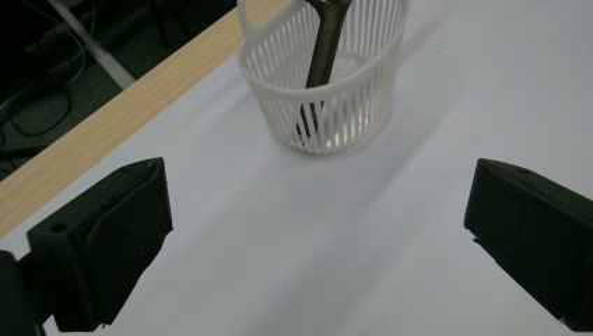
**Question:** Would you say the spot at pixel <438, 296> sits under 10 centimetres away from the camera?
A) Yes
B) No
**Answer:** B

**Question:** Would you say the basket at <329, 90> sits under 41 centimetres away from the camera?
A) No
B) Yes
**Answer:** B

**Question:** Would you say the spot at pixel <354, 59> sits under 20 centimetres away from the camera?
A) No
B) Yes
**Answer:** A

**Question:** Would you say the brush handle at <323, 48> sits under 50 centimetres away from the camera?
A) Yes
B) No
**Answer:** A

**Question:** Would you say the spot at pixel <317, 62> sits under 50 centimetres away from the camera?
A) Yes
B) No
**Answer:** A

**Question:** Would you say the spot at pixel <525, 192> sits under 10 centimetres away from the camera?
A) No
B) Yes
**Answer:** B

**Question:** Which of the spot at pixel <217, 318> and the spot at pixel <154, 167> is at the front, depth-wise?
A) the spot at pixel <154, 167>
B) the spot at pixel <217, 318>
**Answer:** A

